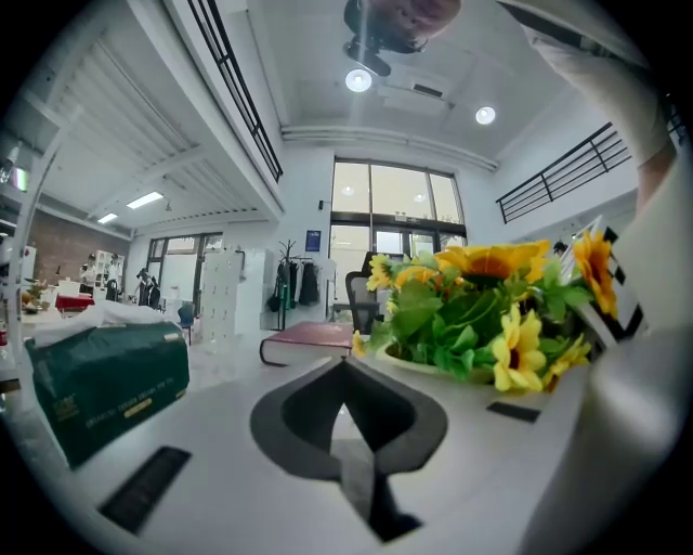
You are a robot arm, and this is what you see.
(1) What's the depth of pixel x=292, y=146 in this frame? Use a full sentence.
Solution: Pixel x=292, y=146 has a depth from the camera of 3.40 m.
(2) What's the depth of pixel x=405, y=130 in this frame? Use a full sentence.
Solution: Pixel x=405, y=130 has a depth from the camera of 3.06 m.
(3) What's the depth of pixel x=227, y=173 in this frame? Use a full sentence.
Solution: Pixel x=227, y=173 has a depth from the camera of 1.64 m.
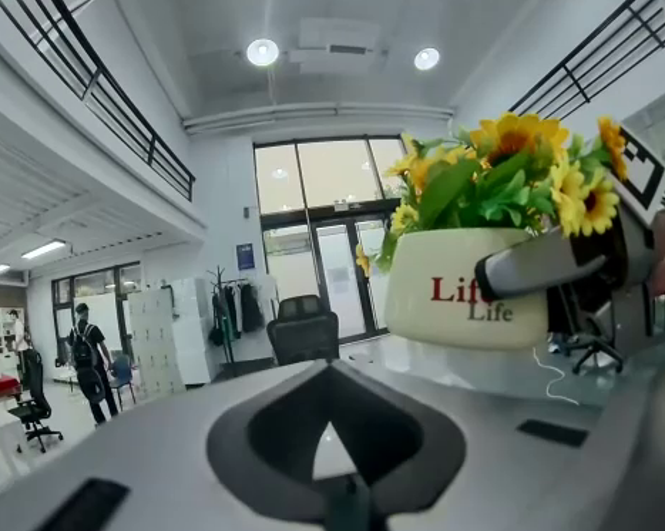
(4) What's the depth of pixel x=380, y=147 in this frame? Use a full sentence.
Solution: Pixel x=380, y=147 has a depth from the camera of 4.54 m.
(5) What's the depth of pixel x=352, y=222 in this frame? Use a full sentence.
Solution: Pixel x=352, y=222 has a depth from the camera of 4.18 m.
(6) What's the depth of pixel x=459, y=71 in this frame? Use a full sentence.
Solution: Pixel x=459, y=71 has a depth from the camera of 3.28 m.
